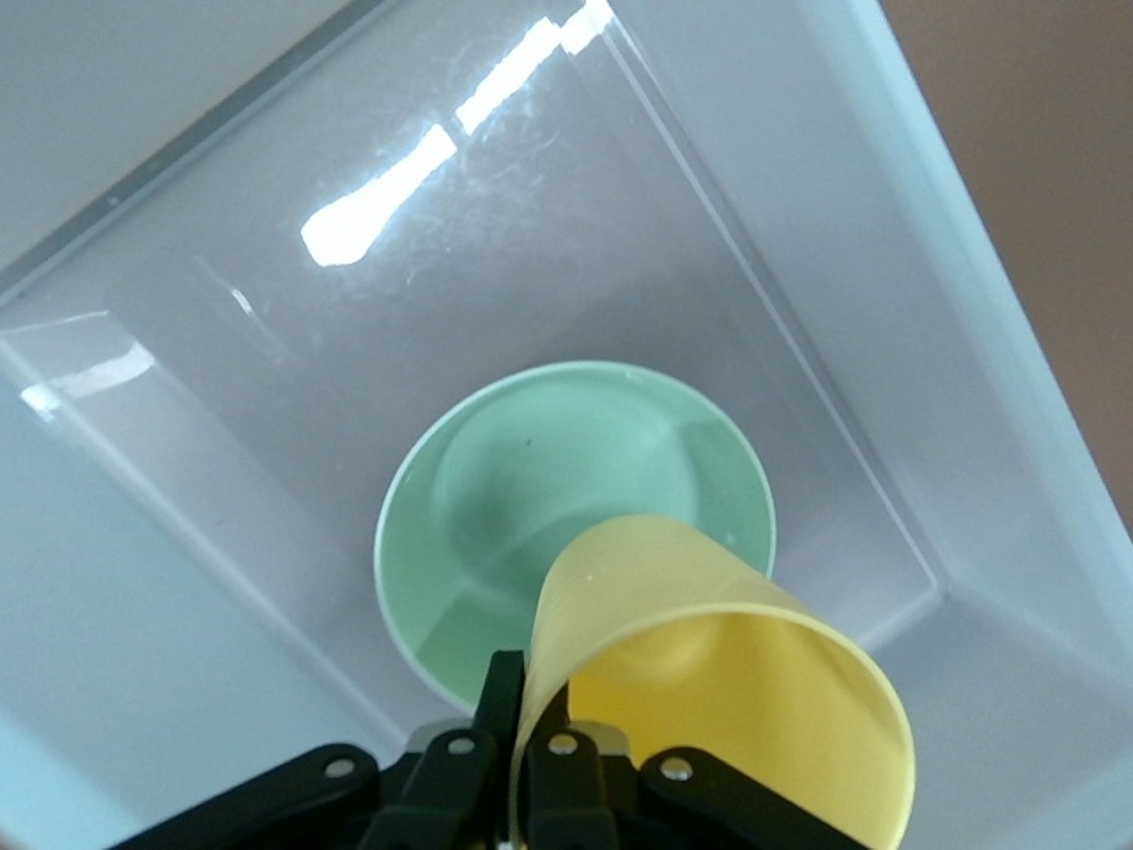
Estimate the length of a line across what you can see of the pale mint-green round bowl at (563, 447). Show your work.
Actual span: about 12.6 cm
Opposite edges: (377, 592), (739, 430)
Span in the image = sqrt((739 - 377)^2 + (592 - 430)^2) = 397 px
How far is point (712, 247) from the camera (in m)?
0.236
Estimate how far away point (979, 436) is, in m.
0.265
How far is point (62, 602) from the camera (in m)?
0.192
